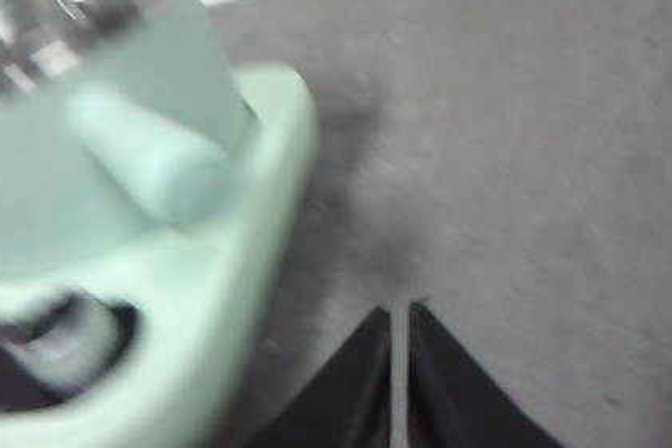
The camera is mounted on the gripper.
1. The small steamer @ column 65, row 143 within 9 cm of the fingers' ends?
no
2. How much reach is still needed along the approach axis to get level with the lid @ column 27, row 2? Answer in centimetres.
21.0 cm
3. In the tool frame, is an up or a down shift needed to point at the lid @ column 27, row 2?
up
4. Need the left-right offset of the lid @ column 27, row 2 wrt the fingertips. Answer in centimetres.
left: 15.9 cm
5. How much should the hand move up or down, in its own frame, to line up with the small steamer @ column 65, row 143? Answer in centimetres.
down: 2.4 cm
